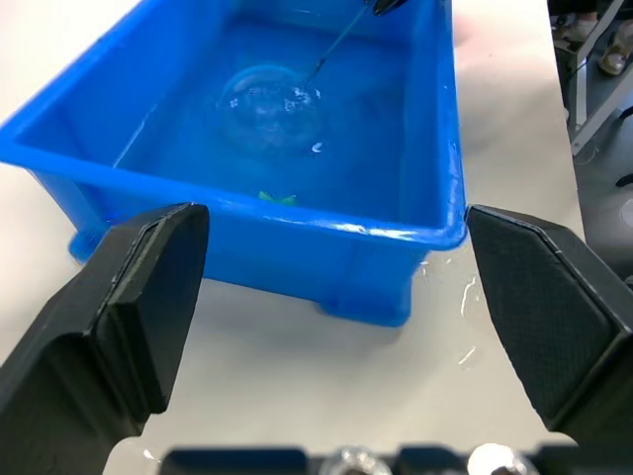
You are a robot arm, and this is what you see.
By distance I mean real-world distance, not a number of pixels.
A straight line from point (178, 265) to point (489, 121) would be 32.9 centimetres long.
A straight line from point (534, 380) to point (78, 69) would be 22.2 centimetres long.
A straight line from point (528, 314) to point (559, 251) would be 1.3 centimetres long.
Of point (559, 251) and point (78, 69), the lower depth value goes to point (559, 251).
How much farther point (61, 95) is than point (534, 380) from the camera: 10.6 centimetres.
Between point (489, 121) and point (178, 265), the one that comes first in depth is point (178, 265).
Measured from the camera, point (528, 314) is 7.3 centimetres away.
